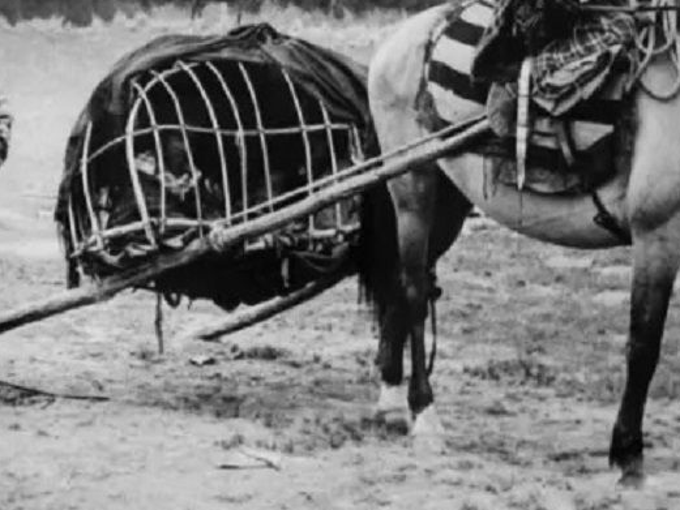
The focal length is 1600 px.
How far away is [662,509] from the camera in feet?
16.9

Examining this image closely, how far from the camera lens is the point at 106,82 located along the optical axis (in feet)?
20.2

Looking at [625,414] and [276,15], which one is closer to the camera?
[625,414]

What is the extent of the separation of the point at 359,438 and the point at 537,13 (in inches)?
67.6

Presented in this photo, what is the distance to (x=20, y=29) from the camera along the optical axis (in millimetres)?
8590

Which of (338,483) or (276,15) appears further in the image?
(276,15)

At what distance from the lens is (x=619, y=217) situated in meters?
5.49

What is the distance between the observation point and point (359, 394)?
22.2 ft

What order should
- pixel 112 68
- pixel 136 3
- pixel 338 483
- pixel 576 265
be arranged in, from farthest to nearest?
pixel 576 265
pixel 136 3
pixel 112 68
pixel 338 483

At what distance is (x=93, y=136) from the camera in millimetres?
6144

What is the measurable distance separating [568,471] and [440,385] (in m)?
1.43

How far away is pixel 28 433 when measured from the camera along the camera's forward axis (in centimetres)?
569

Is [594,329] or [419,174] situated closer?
[419,174]

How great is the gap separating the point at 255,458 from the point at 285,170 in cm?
140

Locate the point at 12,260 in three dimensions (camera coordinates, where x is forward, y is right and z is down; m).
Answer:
(9.42, -1.95, 0.03)

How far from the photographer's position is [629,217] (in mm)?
5357

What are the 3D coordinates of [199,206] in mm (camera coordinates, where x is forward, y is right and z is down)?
(6031, -534, -183)

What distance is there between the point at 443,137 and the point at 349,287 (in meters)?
3.42

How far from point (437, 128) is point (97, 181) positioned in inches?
52.4

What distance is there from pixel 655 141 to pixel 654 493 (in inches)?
45.0

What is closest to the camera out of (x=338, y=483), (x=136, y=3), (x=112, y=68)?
(x=338, y=483)

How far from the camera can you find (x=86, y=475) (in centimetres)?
529

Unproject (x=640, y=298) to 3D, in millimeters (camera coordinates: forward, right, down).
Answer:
(5325, 981, 139)
